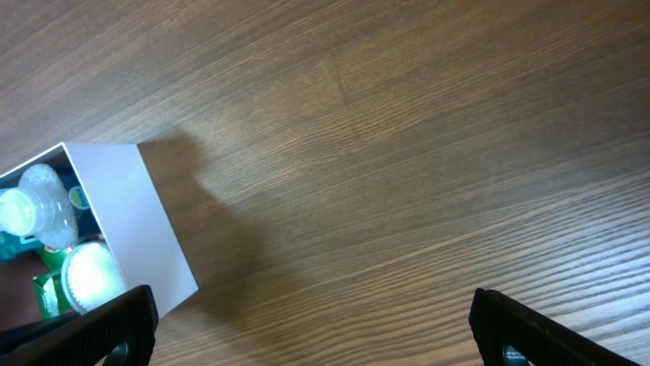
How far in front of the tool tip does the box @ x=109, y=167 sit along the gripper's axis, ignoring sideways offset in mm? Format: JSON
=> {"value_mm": 242}
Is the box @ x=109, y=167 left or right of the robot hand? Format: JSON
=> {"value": "left"}
